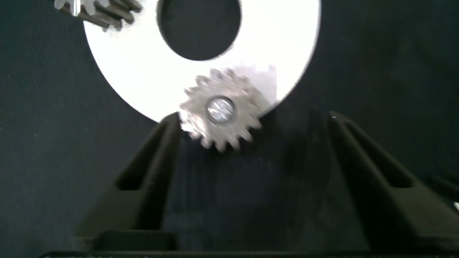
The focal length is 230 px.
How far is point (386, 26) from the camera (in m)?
0.139
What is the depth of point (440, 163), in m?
0.156
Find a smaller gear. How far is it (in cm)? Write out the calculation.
Position in the image: (220, 107)
Endpoints: (219, 71), (221, 151)
Apparent size = √((221 - 219)² + (151 - 71)²) = 80 px
Physical size ≈ 4.5 cm
Distance from the camera = focal length · physical size / apparent size = 230 · 4.5 / 80 = 12.9 cm
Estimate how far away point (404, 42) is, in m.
0.141
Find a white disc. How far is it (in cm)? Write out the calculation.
Position in the image: (148, 74)
Endpoints: (95, 60), (308, 60)
Apparent size = 308 - 95 = 213 px
Physical size ≈ 12.7 cm
Distance from the camera = focal length · physical size / apparent size = 230 · 12.7 / 213 = 13.7 cm
